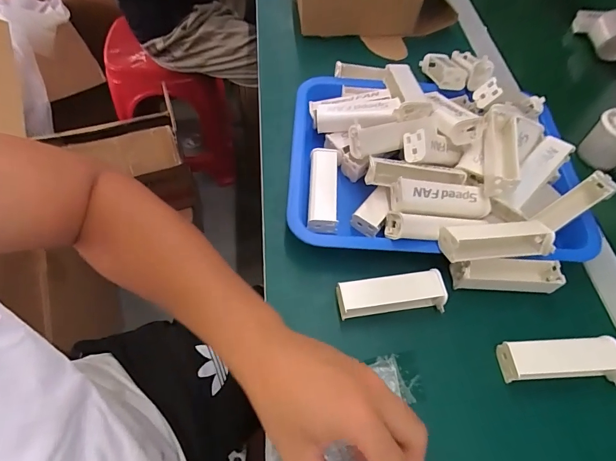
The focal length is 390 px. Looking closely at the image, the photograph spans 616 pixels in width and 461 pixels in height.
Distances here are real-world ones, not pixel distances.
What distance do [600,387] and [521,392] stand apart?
0.221 ft

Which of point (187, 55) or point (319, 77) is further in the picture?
point (187, 55)

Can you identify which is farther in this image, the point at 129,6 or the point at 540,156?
the point at 129,6

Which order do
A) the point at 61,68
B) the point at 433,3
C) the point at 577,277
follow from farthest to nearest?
the point at 61,68
the point at 433,3
the point at 577,277

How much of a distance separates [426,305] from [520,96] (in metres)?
0.316

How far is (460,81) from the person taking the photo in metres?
0.501

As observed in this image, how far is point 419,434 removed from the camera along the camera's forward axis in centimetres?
25.6

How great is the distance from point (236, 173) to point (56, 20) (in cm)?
66.7

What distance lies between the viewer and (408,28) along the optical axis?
62.2cm

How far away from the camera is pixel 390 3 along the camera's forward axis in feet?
1.901

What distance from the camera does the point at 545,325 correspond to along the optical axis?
14.73 inches

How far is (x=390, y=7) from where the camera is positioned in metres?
0.585

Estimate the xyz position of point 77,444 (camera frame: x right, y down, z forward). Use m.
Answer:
(-0.153, 0.142, 0.257)

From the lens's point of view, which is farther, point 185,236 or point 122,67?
point 122,67

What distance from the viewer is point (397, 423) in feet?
0.831

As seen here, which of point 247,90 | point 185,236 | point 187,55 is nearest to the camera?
point 185,236

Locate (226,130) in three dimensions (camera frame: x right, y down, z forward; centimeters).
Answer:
(-25.0, -30.8, 119.4)

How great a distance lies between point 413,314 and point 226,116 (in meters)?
0.928

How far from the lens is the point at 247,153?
126.9 cm

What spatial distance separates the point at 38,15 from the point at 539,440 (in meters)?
1.446

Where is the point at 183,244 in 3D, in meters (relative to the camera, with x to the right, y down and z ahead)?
(-0.104, 0.012, 0.324)

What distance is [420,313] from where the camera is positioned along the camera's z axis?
391mm

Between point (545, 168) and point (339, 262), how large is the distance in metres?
0.237
